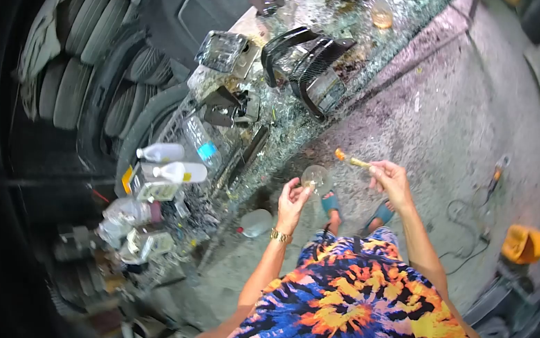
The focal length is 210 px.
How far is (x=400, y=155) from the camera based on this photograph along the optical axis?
44.70 inches

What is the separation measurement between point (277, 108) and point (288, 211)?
40.7cm

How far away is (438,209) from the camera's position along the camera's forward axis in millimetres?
991

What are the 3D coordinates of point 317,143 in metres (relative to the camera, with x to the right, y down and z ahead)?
(0.317, -0.173, 1.407)

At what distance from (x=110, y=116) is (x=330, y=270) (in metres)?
1.85

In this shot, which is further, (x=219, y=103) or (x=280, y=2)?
(x=219, y=103)

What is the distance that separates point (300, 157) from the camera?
1.42 meters

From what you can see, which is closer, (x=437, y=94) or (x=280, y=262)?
(x=280, y=262)

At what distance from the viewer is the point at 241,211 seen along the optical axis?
1.63 meters

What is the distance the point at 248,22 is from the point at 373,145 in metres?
1.01

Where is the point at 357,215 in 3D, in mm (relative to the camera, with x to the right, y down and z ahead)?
(555, 305, 1258)

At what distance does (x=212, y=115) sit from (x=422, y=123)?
1205 millimetres

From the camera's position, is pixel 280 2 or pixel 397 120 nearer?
pixel 280 2

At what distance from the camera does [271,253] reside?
467 millimetres

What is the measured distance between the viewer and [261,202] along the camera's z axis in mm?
1564

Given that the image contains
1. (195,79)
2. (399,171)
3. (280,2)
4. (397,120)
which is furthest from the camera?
(397,120)

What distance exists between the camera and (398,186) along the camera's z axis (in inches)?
15.05

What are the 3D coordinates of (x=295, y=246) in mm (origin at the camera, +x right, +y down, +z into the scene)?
(183, 594, 1545)

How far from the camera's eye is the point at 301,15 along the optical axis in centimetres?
68.8

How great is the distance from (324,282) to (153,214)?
971 mm

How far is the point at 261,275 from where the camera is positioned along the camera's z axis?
1.469 feet

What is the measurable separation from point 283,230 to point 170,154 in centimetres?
66.4

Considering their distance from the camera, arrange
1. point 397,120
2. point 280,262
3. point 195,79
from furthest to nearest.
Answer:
point 397,120 → point 195,79 → point 280,262
